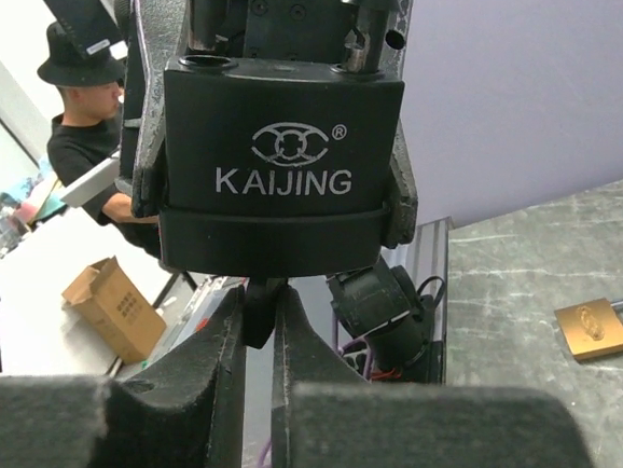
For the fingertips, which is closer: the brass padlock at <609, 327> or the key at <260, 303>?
The key

